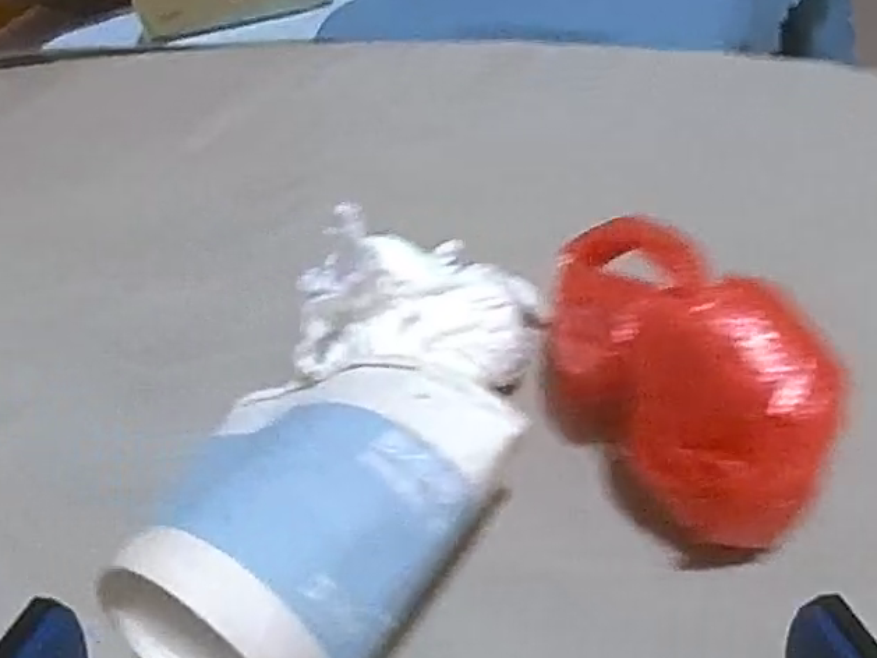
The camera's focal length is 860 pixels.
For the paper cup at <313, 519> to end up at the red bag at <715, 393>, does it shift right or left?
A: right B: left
A
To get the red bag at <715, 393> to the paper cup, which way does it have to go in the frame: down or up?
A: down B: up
A
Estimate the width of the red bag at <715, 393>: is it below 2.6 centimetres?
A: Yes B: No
B
